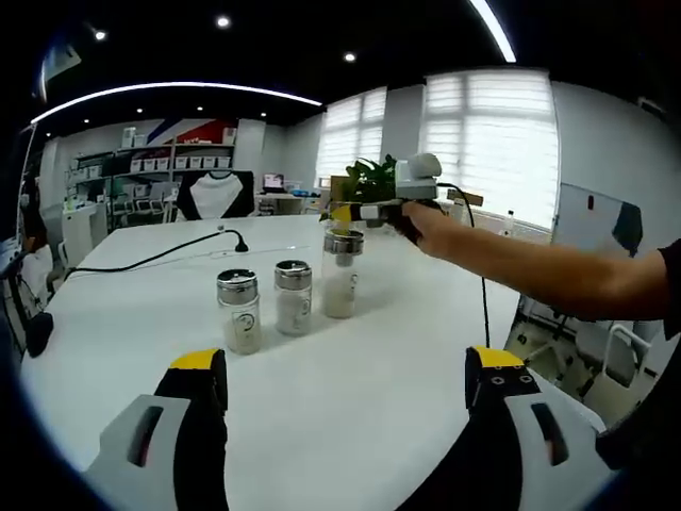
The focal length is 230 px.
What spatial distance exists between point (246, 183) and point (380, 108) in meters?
2.717

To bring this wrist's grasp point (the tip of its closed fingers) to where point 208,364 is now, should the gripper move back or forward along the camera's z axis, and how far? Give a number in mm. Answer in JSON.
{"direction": "back", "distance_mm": 44}

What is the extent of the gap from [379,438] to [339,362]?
0.339 feet

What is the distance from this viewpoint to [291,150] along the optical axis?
489.3cm

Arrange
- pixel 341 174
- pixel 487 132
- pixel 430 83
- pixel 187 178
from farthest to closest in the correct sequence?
pixel 341 174 → pixel 430 83 → pixel 487 132 → pixel 187 178

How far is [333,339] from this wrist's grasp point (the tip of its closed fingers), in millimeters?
158

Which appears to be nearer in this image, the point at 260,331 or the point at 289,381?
the point at 289,381

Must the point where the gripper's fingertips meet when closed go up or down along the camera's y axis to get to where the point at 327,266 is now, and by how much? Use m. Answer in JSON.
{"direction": "up", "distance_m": 0.033}

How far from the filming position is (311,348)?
247 mm

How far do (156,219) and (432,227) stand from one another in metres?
4.372

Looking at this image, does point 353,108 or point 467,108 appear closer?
point 467,108

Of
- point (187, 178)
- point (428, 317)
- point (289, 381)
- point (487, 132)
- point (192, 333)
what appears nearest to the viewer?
point (289, 381)

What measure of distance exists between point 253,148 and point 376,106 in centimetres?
298.5

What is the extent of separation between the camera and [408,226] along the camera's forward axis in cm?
34.5

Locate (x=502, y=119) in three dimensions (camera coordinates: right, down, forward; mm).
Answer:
(1619, -1395, 1601)

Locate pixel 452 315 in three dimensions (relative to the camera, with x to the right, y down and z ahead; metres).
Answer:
(0.183, 0.108, 0.349)

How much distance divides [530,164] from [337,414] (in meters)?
2.448

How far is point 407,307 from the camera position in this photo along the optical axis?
371 mm

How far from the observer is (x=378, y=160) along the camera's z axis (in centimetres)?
302.3

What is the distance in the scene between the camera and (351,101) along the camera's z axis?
3260 mm

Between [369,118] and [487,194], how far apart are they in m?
2.155

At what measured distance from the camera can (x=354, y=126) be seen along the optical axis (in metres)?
3.292

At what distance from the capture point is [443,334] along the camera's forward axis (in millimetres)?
293

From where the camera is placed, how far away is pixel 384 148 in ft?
9.376

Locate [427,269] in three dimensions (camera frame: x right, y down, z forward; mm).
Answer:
(217, 44, 583)

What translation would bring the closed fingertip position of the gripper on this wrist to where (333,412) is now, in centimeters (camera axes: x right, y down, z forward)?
(-1.0, 9.1, 3.8)

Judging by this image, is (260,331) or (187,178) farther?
(187,178)
